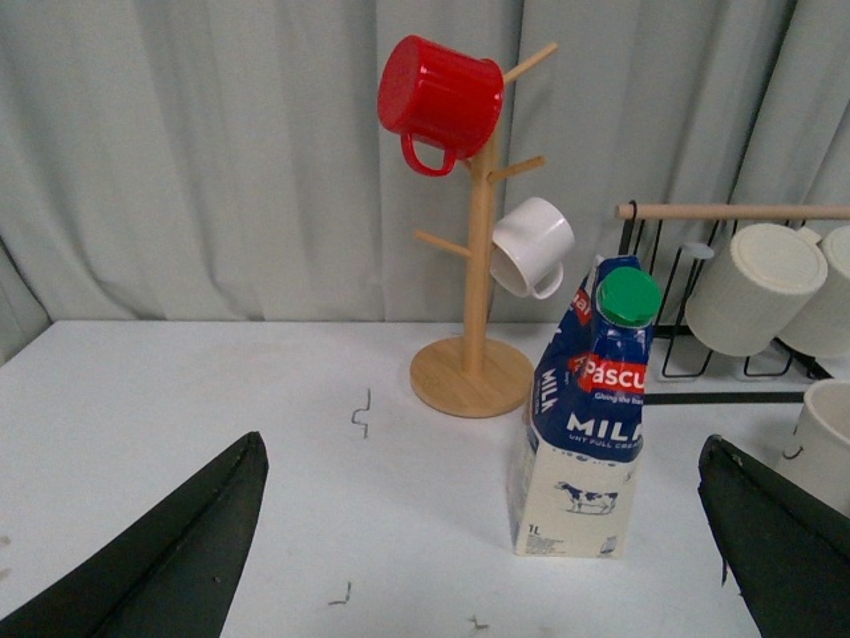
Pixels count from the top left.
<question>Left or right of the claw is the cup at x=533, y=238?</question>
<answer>right</answer>
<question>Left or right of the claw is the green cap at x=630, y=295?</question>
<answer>right</answer>
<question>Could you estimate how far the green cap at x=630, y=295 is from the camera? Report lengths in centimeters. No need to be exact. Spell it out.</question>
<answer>twenty-eight centimetres</answer>
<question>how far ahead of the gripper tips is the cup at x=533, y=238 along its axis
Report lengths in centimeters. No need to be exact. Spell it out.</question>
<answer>thirty-seven centimetres</answer>
